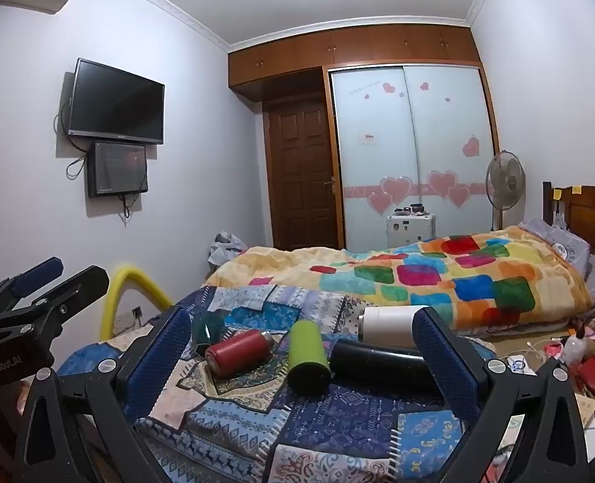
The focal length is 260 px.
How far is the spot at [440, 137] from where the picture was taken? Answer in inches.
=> About 76.4 in.
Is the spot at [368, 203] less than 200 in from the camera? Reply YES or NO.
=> YES.
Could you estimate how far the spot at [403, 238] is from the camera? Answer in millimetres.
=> About 1846 mm.
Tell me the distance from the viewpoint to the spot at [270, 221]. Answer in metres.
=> About 3.251 m.
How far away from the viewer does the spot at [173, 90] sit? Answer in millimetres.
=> About 1609 mm.
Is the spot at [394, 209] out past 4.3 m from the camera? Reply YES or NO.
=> NO.
